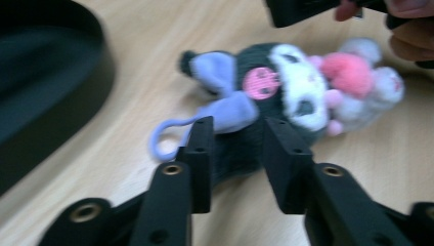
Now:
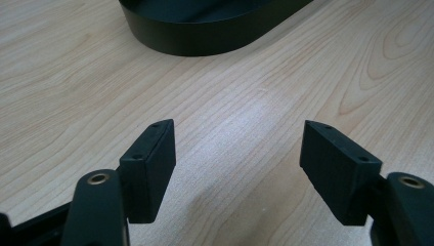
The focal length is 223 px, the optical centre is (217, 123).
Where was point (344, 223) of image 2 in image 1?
on the gripper
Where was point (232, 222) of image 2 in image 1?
out of view
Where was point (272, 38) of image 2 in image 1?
out of view
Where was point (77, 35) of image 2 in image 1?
out of view
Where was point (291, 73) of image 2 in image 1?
out of view
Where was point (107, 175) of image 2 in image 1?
on the gripper
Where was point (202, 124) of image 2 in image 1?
out of view
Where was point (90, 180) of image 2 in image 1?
on the gripper
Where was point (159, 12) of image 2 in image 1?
out of view
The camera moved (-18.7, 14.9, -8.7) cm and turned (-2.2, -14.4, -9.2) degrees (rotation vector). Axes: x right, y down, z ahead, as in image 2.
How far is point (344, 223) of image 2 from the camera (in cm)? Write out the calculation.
Match in image 1: it moves with the camera, so can't triangulate
Depth ≈ 7.2 cm
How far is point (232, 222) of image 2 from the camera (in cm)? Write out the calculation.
Match in image 1: out of view, so can't triangulate
Depth ≈ 11.6 cm
